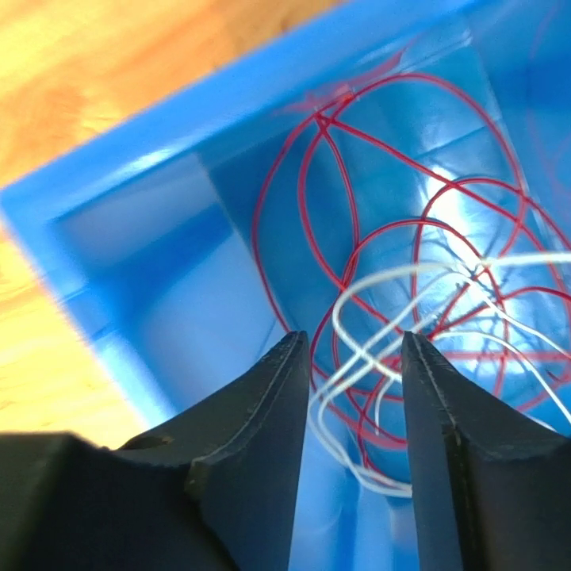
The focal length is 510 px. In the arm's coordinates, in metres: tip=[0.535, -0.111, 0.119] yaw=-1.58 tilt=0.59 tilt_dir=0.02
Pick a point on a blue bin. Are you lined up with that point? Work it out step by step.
Blue bin: at (130, 216)
Spot straight below the gripper: (360, 265)
Gap right in the image ≈ -0.067 m
Gap up in the image ≈ 0.035 m
Image right, in the arm's axes = (cos(yaw), sin(yaw)) = (cos(-1.58), sin(-1.58)) = (-0.009, -1.000)
Image up, in the arm's axes = (-sin(yaw), cos(yaw)) = (1.000, -0.009)
Move = gap right · image right + gap up · image up = -0.067 · (-0.009, -1.000) + 0.035 · (1.000, -0.009) = (0.036, 0.067) m
Target = tip + move = (0.535, -0.111) + (0.036, 0.067) = (0.571, -0.044) m
Length of the move = √(0.036² + 0.067²) = 0.076 m
Lined up (within 0.02 m)? 0.076 ≥ 0.02, so no
